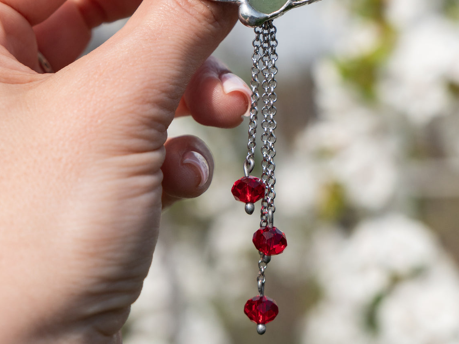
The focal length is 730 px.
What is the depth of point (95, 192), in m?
0.144
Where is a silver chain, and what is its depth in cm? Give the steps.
Location: (268, 126)
Edge pixels: (262, 294), (266, 22)
Size in pixels = sqrt((266 - 262)^2 + (294 - 22)^2) = 272 px
Actual size ≈ 6.5 cm
Depth = focal length * actual size / size in pixels = 730 * 6.5 / 272 = 17.4 cm
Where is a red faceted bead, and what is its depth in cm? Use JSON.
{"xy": [270, 241], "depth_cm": 17.0}
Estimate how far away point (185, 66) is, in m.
0.155
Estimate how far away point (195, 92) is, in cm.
18.7
